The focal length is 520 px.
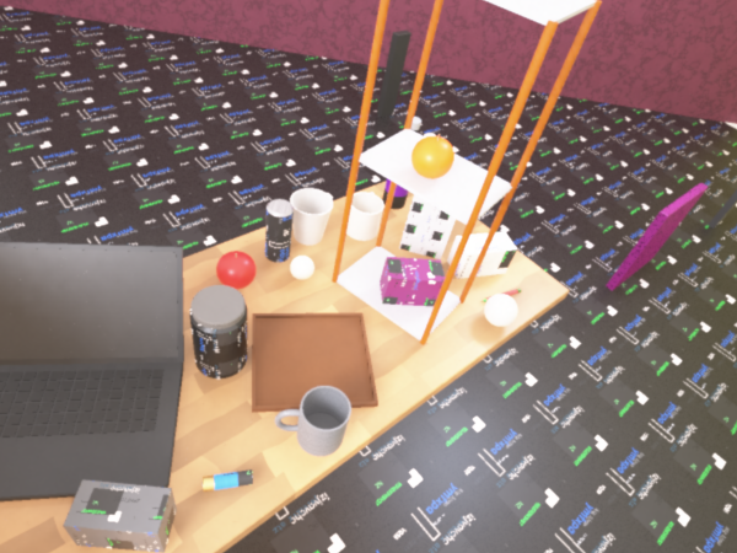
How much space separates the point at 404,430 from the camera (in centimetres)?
177.0

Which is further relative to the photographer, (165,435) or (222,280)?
(222,280)

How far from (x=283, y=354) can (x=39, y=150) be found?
2211mm

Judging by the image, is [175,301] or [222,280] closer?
[175,301]

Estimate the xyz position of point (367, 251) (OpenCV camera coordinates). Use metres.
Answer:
(-0.001, -0.057, 1.170)

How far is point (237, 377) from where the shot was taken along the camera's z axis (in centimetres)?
89.0

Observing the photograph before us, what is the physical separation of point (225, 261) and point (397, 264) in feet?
1.095

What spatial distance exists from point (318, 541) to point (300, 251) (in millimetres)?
886

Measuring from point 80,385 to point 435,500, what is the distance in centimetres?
117.0

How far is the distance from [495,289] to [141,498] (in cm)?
80.0

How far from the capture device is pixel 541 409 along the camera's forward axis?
192.5cm

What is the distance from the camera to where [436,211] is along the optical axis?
3.617 ft

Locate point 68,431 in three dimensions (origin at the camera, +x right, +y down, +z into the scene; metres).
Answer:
(-0.444, 0.230, 0.764)

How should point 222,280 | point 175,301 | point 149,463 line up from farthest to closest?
point 222,280
point 175,301
point 149,463

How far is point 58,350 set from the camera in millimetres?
833

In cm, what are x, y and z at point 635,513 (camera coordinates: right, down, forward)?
(88.5, 78.3, 170.4)

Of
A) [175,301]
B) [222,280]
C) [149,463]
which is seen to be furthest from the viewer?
[222,280]

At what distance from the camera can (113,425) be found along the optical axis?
30.79 inches

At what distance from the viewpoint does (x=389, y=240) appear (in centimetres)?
121.0

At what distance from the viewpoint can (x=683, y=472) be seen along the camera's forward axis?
184.2 cm

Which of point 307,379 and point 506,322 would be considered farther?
point 506,322

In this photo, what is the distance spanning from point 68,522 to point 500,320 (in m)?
0.782

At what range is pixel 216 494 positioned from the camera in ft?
2.463
